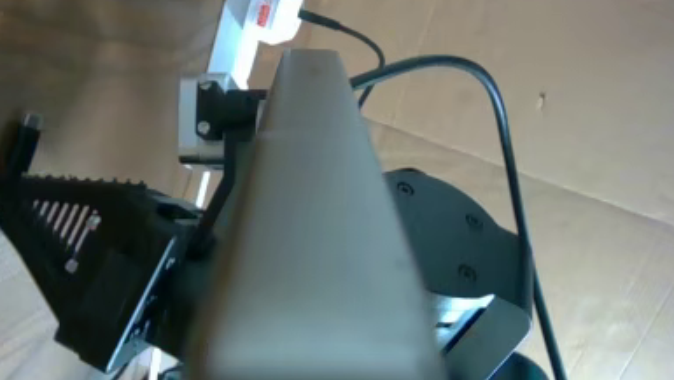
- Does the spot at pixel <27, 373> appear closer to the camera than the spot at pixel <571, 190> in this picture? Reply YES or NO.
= YES.
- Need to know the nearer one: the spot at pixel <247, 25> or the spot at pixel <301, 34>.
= spot at pixel <247, 25>
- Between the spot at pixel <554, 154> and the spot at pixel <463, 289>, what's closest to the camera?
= spot at pixel <463, 289>
